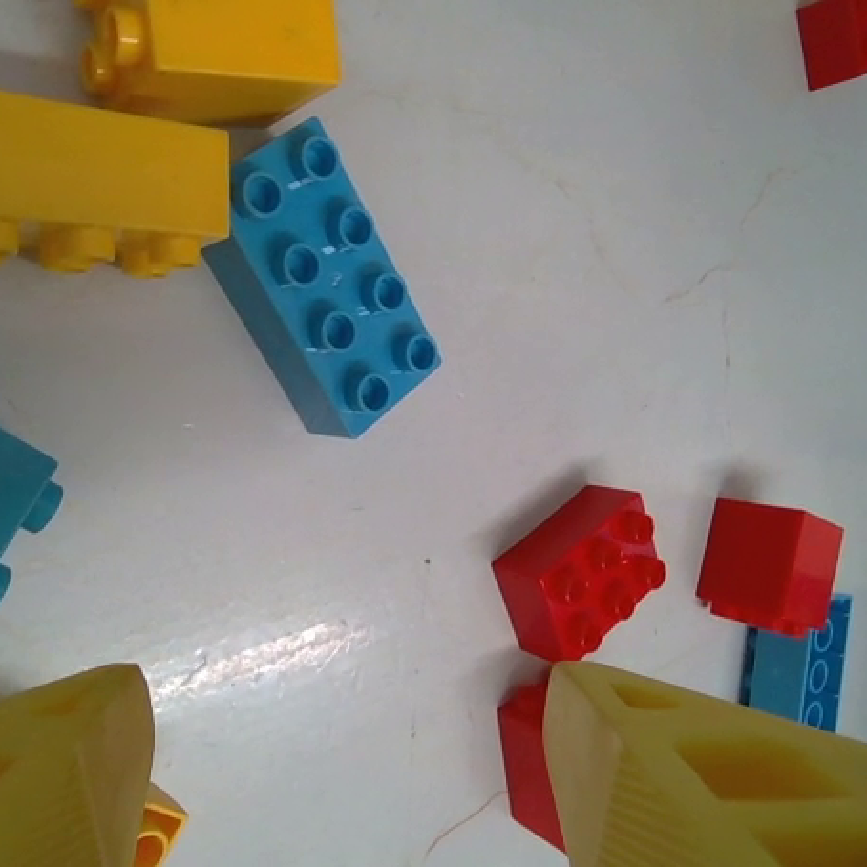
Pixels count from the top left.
**Slicing the image top to bottom at a point between the oblong yellow brick at [77, 205] and the oblong blue brick at [325, 281], would the oblong blue brick at [325, 281] be in the left or right half?**
right

**Counting the oblong yellow brick at [77, 205] and the oblong blue brick at [325, 281], how many lie further right in the image than the oblong blue brick at [325, 281]: one or none?**
none

